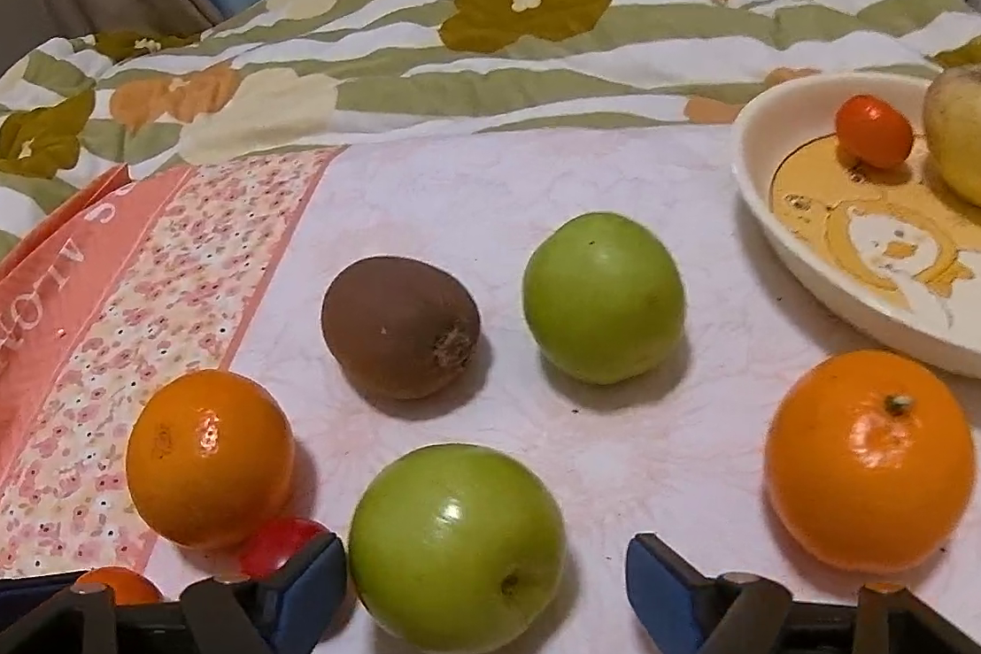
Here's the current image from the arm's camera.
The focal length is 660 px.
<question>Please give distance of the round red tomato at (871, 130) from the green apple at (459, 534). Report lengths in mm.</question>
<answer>252 millimetres</answer>
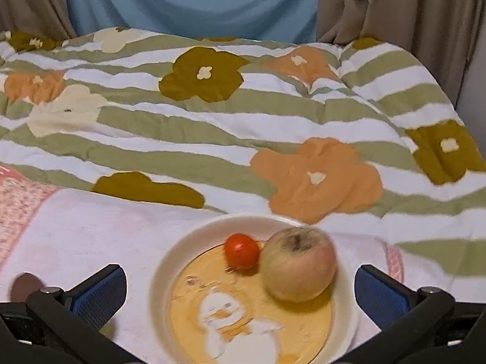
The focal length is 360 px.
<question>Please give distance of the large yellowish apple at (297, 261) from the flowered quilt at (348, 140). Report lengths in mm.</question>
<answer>555 millimetres</answer>
